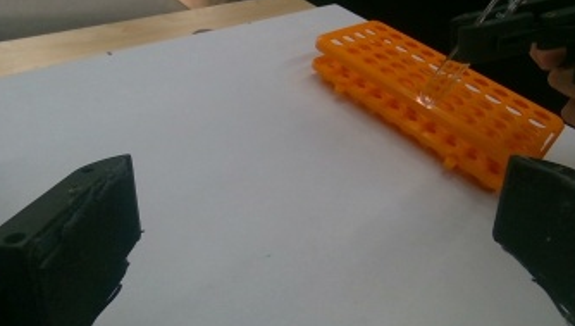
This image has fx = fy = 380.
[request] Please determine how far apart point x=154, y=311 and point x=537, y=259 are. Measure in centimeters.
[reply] 19.3
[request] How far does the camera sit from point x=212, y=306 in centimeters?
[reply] 22.0
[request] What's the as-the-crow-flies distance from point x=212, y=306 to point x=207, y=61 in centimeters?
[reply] 28.7
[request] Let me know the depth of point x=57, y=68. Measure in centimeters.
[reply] 35.6
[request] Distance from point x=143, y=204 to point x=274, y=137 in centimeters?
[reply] 13.5
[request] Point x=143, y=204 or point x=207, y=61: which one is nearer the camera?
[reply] point x=143, y=204
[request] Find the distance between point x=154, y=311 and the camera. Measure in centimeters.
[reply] 21.0
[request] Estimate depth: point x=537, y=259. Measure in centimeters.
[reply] 8.2
